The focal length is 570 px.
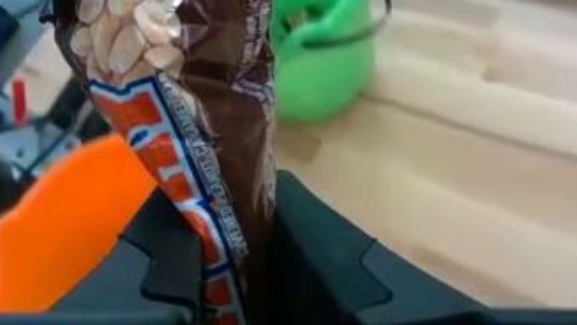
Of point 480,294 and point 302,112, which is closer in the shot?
point 480,294

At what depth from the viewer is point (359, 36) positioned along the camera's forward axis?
0.37 metres

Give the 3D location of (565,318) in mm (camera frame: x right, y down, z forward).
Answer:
(17, 10, 41)

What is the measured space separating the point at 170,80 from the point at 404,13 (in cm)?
45.0

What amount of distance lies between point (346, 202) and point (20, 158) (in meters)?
0.31

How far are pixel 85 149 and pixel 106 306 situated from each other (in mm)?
324

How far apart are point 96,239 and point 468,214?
25.4 cm

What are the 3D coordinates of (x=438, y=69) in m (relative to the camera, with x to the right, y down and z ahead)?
(0.113, -0.072, 0.460)

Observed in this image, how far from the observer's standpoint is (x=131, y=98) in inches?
2.74

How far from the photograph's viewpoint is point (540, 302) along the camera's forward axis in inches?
14.80

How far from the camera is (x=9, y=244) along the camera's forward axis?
34.7 centimetres

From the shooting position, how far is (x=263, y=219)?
0.08m

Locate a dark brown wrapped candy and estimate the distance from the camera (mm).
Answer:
(179, 20), 68 mm

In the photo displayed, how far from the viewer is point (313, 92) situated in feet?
1.35

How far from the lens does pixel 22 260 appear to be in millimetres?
352

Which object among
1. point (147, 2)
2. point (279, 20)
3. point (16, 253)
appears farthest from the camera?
point (279, 20)

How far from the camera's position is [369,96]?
47.1cm

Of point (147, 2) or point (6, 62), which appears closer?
point (147, 2)
